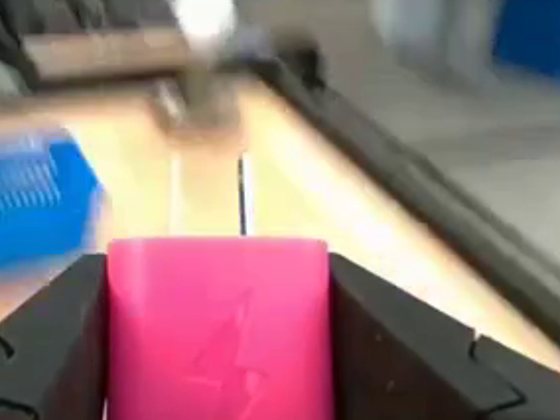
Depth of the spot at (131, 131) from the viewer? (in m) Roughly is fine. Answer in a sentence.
It's about 0.65 metres away.
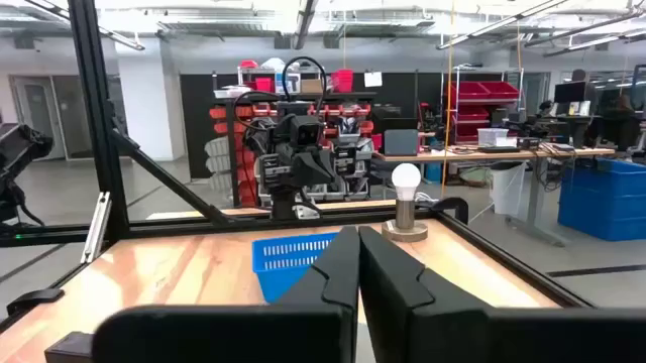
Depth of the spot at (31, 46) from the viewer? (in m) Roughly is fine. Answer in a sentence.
It's about 4.18 metres away.
